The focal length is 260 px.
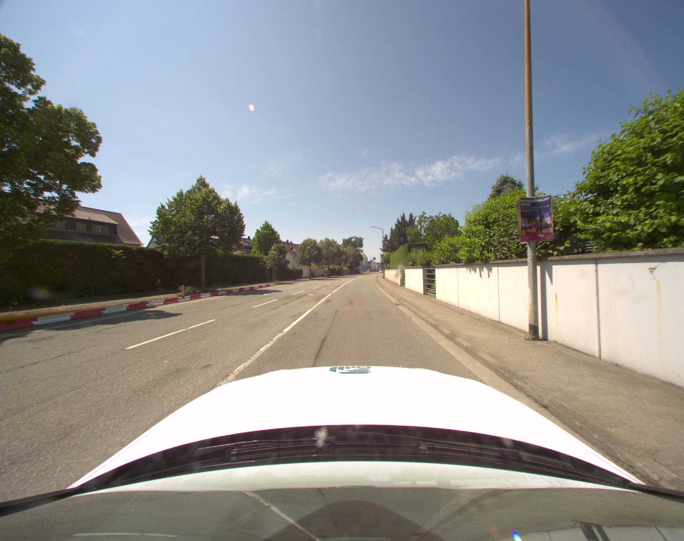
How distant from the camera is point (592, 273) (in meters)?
3.94

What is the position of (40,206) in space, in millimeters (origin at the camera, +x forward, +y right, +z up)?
(10917, -13051, 2627)

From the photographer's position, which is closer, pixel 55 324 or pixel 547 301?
pixel 547 301

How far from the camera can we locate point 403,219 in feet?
204

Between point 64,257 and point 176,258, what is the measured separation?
5637 mm

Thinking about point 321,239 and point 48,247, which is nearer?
point 48,247

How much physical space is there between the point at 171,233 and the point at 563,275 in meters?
22.5

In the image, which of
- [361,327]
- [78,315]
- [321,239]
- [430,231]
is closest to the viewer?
[361,327]

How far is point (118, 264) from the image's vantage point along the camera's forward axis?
58.0 ft

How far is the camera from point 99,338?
6108 mm

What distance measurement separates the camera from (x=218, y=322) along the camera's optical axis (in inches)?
308

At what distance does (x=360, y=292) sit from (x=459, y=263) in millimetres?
9745

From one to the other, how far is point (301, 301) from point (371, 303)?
3826mm

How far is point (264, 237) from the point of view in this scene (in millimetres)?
40484

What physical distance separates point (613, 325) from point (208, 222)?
67.7 feet

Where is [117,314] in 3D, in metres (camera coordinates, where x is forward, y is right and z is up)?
(9.95, -8.93, -1.75)

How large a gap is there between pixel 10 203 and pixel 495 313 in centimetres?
1707

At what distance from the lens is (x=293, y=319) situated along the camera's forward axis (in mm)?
8191

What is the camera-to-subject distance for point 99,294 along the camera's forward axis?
17048 millimetres

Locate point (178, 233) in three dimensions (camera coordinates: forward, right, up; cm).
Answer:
(1910, -1257, 265)

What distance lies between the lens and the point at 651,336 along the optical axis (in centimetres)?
316

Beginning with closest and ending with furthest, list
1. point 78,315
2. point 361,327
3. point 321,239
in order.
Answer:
point 361,327, point 78,315, point 321,239

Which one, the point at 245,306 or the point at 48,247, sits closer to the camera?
the point at 245,306
